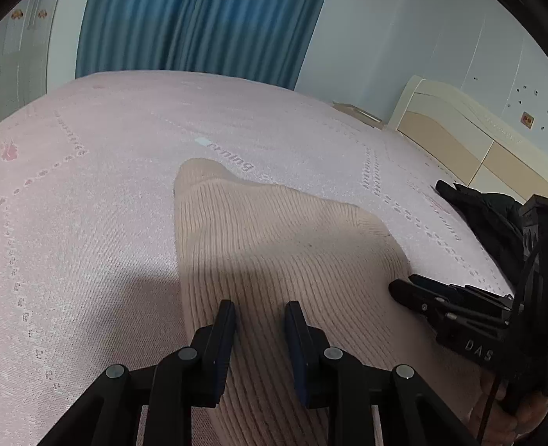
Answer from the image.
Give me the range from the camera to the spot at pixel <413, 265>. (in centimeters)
The depth is 28.6 centimeters.
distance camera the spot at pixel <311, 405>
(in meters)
Close to 0.064 meters.
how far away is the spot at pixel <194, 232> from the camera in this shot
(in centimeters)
Its depth is about 18.6 centimeters.
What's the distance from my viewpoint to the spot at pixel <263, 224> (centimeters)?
Depth: 20.7 centimeters.
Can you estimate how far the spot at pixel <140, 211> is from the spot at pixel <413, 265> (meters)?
Close to 0.334 meters.
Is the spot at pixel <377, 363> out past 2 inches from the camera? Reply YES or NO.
YES.
